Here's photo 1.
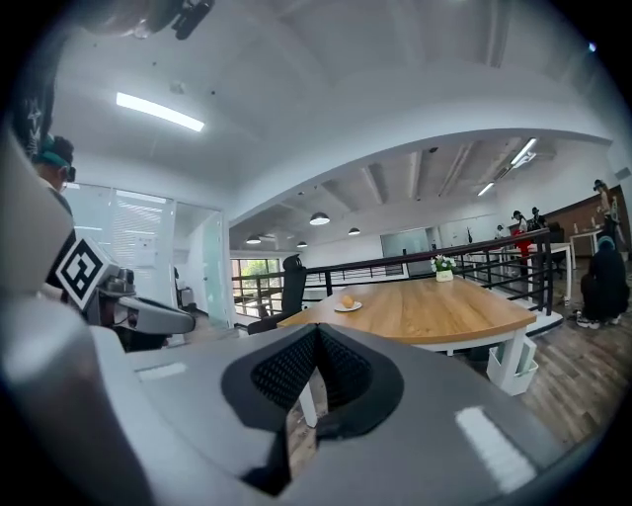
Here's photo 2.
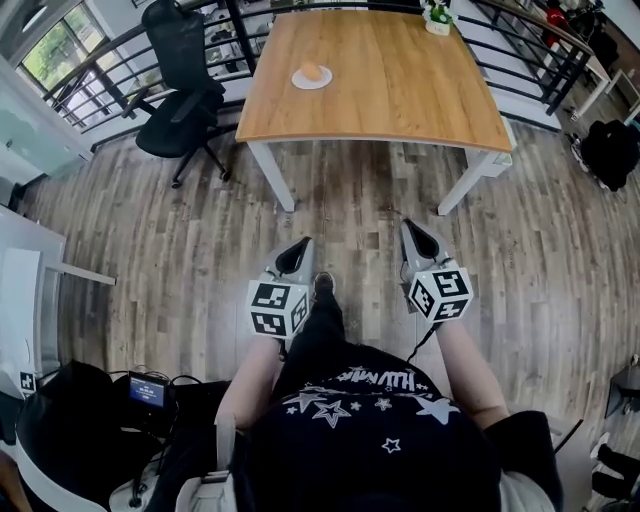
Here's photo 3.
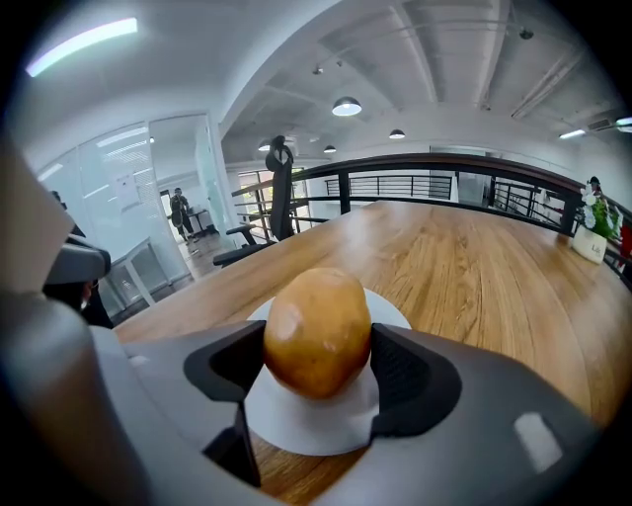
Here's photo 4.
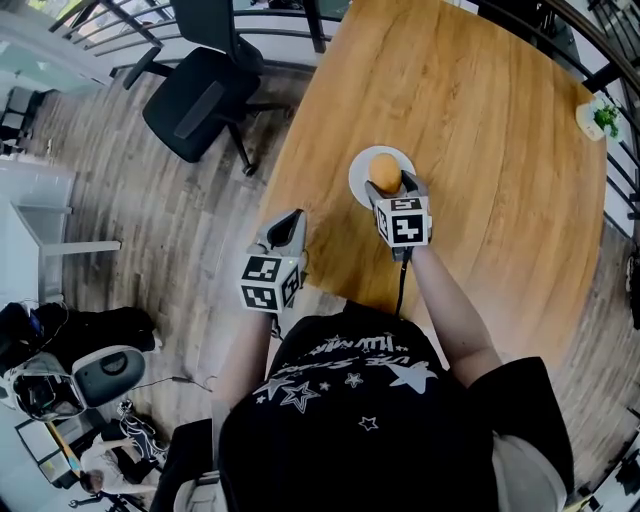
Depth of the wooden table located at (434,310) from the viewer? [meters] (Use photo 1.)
0.49 meters or so.
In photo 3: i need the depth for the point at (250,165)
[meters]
Close to 4.31 meters.
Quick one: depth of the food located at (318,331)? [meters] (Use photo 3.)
That's 0.07 meters.
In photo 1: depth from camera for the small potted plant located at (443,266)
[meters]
Approximately 0.86 meters.
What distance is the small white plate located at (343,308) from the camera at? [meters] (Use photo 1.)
Somewhere near 0.74 meters.
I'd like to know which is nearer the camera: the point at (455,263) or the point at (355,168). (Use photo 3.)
The point at (455,263).
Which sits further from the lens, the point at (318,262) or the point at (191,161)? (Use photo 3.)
The point at (191,161) is further away.
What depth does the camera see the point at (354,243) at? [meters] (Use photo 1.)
Approximately 6.53 meters.
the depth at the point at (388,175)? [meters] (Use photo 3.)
Somewhere near 4.70 meters.
